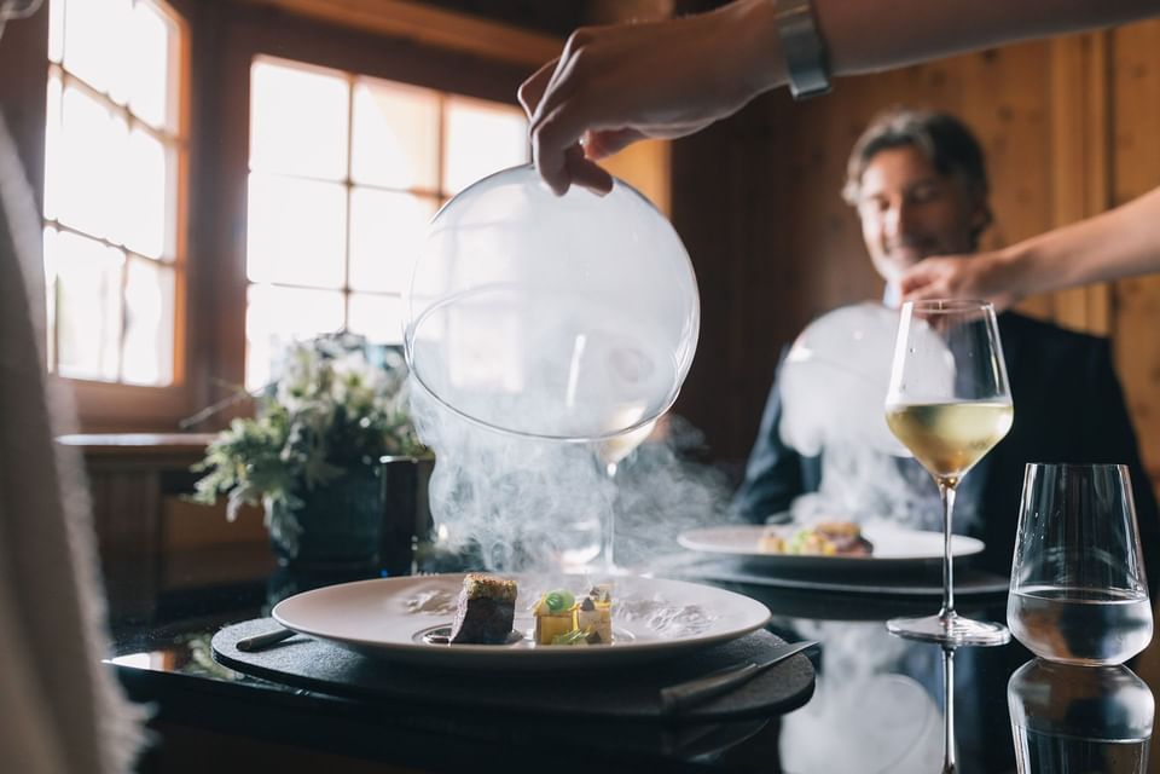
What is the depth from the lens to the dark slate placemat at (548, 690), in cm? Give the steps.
Edges: (219, 664), (813, 679)
True size parallel to the image plane: about 38.9 cm
Apparent size = sqrt((813 - 219)^2 + (679 - 664)^2) = 594 px
Focal length: about 950 px
Distance from the camera = focal length * true size / apparent size = 950 * 38.9 / 594 = 62.2 cm
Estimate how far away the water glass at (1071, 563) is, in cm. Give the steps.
Edges: (1081, 464), (1083, 666)
True size parallel to the image plane: about 15.0 cm
Apparent size = sqrt((1083 - 1081)^2 + (666 - 464)^2) = 202 px
Distance from the camera = focal length * true size / apparent size = 950 * 15.0 / 202 = 70.5 cm
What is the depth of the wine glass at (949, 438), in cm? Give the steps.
Edges: (949, 301), (949, 649)
True size parallel to the image plane: about 32.4 cm
Apparent size = 649 - 301 = 348 px
Distance from the camera = focal length * true size / apparent size = 950 * 32.4 / 348 = 88.4 cm
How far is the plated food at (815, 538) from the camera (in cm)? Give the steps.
Edges: (758, 544), (872, 544)
True size parallel to the image plane: about 14.8 cm
Apparent size = 872 - 758 = 114 px
Distance from the camera = focal length * true size / apparent size = 950 * 14.8 / 114 = 123.3 cm
